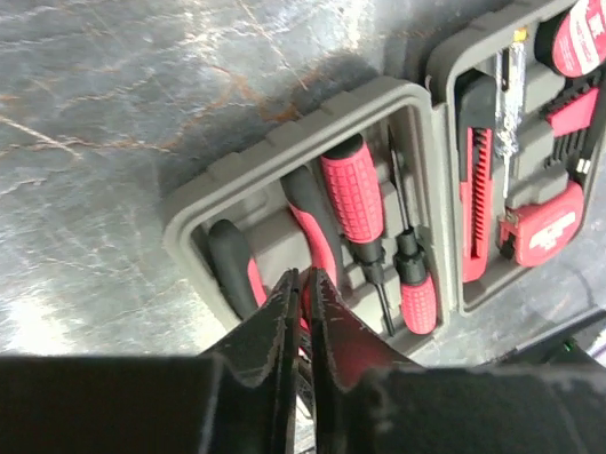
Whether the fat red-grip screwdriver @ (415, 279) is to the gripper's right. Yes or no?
yes
